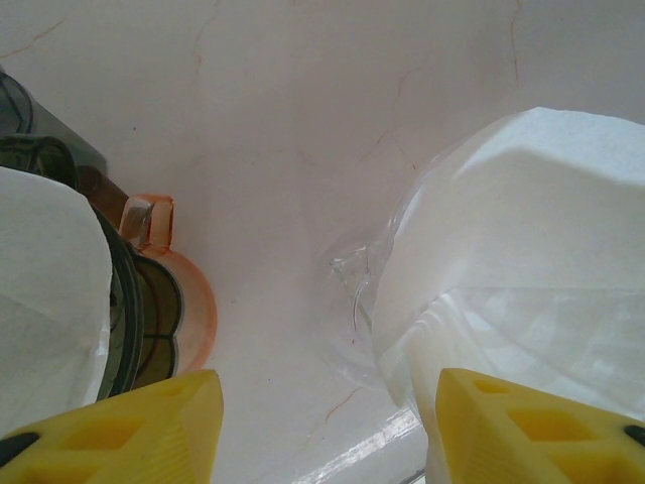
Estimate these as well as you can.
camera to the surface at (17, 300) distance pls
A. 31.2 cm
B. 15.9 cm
B. 15.9 cm
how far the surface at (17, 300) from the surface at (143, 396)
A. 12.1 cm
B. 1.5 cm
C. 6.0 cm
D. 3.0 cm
A. 12.1 cm
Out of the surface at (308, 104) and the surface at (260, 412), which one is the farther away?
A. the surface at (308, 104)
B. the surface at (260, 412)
A. the surface at (308, 104)
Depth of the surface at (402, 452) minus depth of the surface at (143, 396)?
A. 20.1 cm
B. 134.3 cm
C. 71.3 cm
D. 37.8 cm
A. 20.1 cm
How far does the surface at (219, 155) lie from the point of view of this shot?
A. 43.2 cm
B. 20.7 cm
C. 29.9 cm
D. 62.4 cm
C. 29.9 cm
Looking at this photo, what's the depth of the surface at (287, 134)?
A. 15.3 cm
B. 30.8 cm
B. 30.8 cm
